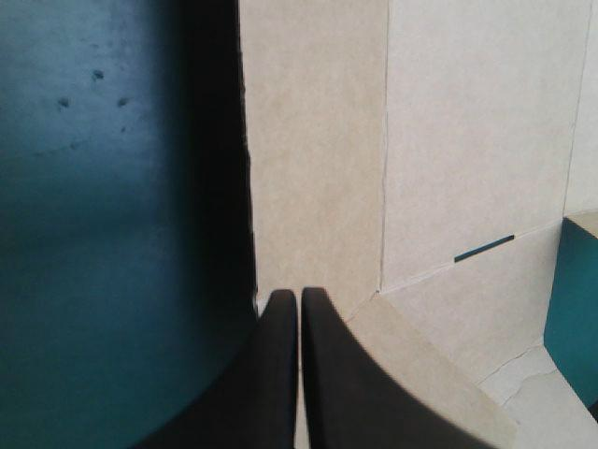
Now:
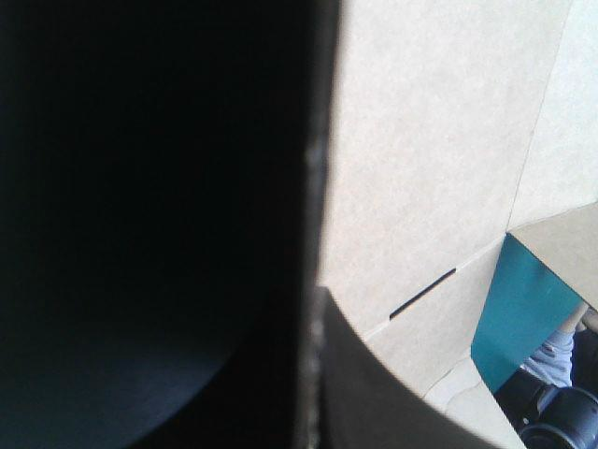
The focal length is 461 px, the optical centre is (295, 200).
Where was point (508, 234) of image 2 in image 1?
[566, 219]
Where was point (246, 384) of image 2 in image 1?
on the gripper
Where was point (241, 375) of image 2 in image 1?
on the gripper
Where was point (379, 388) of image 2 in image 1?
on the gripper
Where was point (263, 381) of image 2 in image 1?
on the gripper
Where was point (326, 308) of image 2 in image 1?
on the gripper
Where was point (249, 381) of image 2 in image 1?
on the gripper
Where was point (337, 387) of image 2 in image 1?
on the gripper
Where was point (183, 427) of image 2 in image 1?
on the gripper
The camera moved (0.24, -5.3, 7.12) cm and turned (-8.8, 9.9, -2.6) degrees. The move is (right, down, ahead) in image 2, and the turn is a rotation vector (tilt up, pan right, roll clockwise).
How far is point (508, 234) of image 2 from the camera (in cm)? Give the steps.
Match in image 1: (566, 219)
Lens distortion: small
With the camera's turn undone = (566, 219) rotated by (8.8, -9.9, 2.6) degrees = (469, 159)
Disparity in y = 159 - 234 = -75 px
Pixels from centre = 159 - 200 = -41 px
Depth = (focal length · move down - pixels from centre · move ahead) / disparity = (461 · (-5.3) - (-41) · 7.12) / (-75) = (-2443.3 - (-291.92)) / (-75) = -2151.38 / (-75) = 28.7 cm
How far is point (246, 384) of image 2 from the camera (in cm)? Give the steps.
Match in image 1: it moves with the camera, so can't triangulate
Estimated depth ≈ 7.5 cm
